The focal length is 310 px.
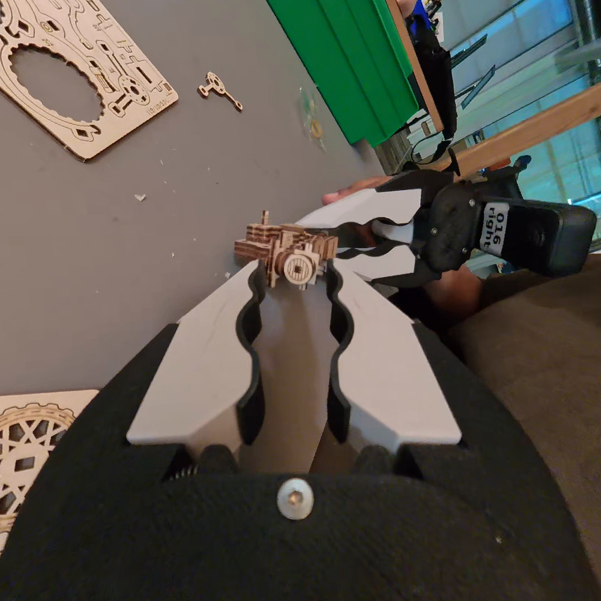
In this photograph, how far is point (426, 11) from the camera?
1886 millimetres

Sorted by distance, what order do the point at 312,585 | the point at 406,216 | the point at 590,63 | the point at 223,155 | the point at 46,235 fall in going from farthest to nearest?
the point at 590,63 → the point at 406,216 → the point at 223,155 → the point at 46,235 → the point at 312,585

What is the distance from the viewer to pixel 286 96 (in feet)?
1.05

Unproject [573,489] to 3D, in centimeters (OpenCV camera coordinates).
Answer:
(13.5, 9.2, 15.3)

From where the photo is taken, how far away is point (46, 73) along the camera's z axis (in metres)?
0.13

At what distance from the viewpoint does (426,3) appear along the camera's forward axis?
72.75 inches

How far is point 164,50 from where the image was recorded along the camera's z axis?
19.1 centimetres

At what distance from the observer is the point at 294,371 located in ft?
0.68

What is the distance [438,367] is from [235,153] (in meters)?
0.21

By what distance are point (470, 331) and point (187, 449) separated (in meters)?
0.28

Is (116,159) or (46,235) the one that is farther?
(116,159)

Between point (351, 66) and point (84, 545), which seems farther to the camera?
point (351, 66)

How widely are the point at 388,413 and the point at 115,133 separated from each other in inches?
6.69

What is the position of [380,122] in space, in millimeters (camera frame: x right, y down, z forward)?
(110, -245, 412)

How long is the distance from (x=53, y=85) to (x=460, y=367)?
19.3 cm

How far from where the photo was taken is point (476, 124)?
4.55 metres

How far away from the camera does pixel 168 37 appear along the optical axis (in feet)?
0.65

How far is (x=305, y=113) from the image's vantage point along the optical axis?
34.0cm

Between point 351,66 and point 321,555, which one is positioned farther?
point 351,66

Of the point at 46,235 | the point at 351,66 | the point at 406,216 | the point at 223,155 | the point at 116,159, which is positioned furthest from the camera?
the point at 351,66

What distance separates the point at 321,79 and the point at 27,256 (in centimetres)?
41.7

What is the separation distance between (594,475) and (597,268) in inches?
8.38

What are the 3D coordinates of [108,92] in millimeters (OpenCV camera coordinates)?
(-95, -103, 149)
